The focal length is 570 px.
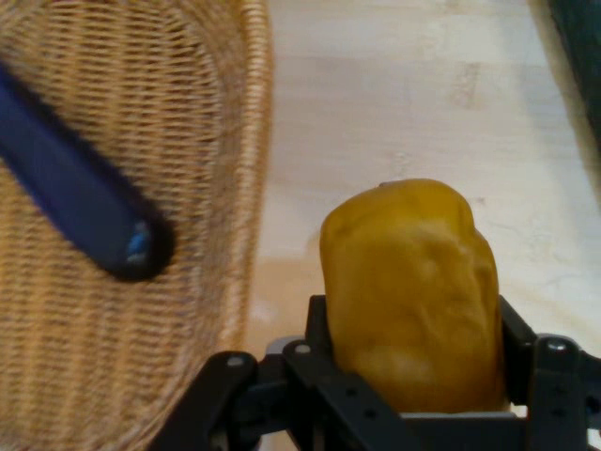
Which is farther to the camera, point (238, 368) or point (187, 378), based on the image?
point (187, 378)

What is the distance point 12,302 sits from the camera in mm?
330

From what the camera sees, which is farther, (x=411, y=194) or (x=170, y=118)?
(x=170, y=118)

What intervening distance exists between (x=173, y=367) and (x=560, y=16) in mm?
270

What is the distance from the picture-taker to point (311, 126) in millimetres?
321

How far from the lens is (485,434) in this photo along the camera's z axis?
0.106m

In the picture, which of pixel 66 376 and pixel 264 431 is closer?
pixel 264 431

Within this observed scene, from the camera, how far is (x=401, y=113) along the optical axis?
1.018 feet

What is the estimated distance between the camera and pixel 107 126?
0.330 m

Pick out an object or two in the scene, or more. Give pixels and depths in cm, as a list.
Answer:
- yellow pepper [413, 291]: 14.6 cm
- basket [123, 357]: 31.6 cm

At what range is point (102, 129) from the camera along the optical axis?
330 mm

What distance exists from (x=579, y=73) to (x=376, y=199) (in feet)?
0.590

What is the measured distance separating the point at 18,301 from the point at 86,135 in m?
0.103

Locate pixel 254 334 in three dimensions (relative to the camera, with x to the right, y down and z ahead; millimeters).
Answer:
(-26, 61, 318)

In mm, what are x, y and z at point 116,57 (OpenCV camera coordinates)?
(-107, -97, 332)

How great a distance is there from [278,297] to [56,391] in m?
0.135

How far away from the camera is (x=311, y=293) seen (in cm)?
31.4

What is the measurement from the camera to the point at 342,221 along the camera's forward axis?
0.522 feet
